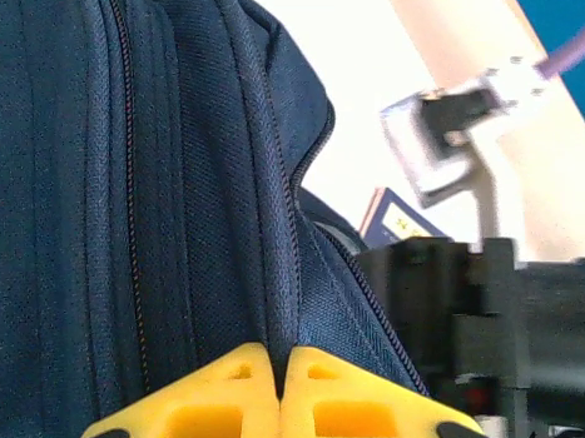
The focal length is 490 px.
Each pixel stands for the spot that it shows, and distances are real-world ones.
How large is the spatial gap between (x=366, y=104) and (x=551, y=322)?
491 mm

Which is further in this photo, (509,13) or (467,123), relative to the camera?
(509,13)

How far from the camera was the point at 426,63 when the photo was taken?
2.540 feet

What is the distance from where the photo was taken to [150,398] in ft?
0.238

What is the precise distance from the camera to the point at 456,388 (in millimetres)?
153

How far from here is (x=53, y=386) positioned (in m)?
0.108

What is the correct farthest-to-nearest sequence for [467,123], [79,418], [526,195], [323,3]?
1. [526,195]
2. [323,3]
3. [467,123]
4. [79,418]

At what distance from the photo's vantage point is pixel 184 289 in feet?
0.352

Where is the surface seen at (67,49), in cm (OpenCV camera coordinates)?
(-5.4, -4.1, 11.3)

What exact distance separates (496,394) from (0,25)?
0.173m

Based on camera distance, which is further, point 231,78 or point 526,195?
point 526,195

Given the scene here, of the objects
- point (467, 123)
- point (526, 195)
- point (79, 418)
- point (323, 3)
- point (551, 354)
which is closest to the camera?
point (79, 418)

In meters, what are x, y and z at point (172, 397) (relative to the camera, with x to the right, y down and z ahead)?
(-0.018, 0.026, 0.073)

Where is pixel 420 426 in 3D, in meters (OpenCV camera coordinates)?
(0.016, 0.027, 0.066)

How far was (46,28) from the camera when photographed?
11.9 cm

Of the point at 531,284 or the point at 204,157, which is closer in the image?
the point at 204,157

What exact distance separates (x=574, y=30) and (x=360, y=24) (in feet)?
0.890

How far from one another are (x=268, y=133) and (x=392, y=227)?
1.571 ft

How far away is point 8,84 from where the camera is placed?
125mm

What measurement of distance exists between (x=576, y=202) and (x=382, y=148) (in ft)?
1.025

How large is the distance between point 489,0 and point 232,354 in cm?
73.0

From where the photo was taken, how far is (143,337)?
0.107m

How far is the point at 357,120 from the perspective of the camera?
1.964 feet
